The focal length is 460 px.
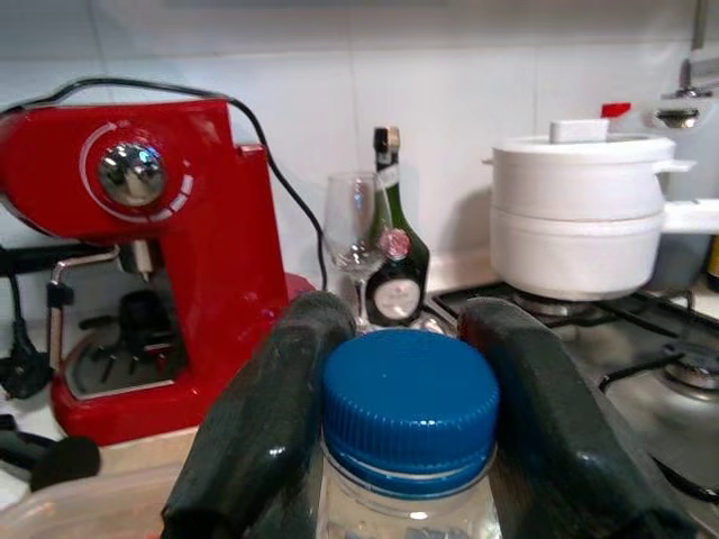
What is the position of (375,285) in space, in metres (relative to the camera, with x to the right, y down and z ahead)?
(0.014, 0.020, 0.535)

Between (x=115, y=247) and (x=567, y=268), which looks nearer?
(x=115, y=247)

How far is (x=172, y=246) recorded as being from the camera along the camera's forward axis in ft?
1.19

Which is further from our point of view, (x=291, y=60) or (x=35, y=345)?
(x=291, y=60)

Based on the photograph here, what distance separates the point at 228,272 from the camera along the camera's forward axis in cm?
38.1

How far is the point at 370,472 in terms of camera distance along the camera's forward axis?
6.7cm

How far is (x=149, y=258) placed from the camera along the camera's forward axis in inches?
15.56

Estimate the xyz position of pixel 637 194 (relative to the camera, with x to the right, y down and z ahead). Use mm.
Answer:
(278, -75, 458)

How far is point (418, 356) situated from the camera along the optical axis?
0.253 ft

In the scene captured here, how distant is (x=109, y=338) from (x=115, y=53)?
304mm

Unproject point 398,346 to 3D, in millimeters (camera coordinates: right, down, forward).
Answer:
(6, 14, 80)

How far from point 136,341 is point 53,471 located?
6.10 inches

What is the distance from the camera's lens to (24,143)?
31.4cm

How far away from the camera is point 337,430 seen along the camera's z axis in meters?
0.07

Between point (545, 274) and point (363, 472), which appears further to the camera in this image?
point (545, 274)

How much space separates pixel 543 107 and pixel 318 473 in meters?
0.72

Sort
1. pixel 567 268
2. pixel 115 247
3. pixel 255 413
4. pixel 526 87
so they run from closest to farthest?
1. pixel 255 413
2. pixel 115 247
3. pixel 567 268
4. pixel 526 87

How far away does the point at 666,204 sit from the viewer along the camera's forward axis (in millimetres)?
514

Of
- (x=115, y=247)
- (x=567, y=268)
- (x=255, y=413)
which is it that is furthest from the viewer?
(x=567, y=268)

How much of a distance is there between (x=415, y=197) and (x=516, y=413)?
1.947 feet

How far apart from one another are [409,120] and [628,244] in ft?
1.02

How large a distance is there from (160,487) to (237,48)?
45.9 cm

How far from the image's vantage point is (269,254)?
0.42 m
